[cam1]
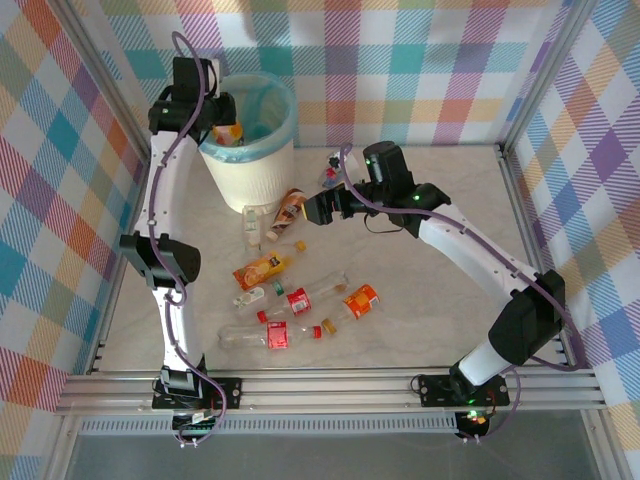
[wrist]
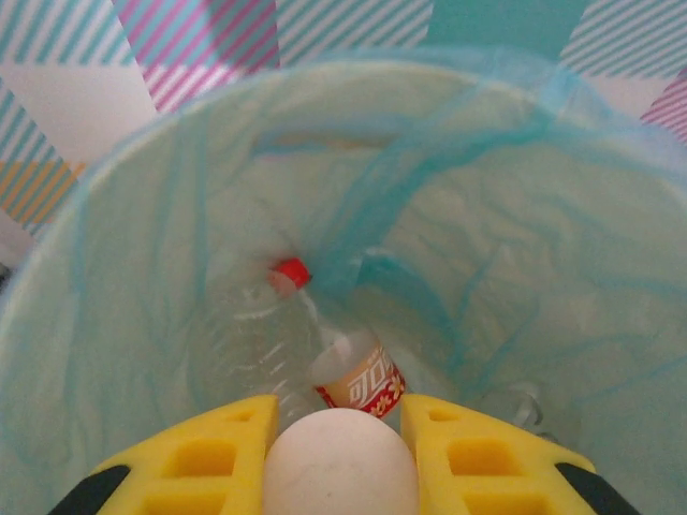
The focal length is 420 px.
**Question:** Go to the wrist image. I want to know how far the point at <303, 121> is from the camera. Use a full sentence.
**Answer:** Measured from the camera, the point at <303, 121> is 198 mm away.

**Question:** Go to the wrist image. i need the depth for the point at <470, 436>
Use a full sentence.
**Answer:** Along the camera's viewing axis, the point at <470, 436> is 70 mm out.

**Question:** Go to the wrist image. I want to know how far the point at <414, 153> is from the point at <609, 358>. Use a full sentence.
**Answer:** The distance from the point at <414, 153> to the point at <609, 358> is 139 mm.

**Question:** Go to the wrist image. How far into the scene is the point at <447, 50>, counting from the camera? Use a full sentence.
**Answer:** Seen from the camera, the point at <447, 50> lies at a depth of 257 mm.

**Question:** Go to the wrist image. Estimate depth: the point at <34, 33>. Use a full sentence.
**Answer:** The point at <34, 33> sits 238 mm from the camera.

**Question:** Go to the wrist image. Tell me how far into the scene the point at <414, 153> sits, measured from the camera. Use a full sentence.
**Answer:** In camera coordinates, the point at <414, 153> has a depth of 227 mm.

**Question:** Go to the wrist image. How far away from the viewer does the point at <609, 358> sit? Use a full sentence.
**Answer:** The point at <609, 358> appears at a camera distance of 199 mm.

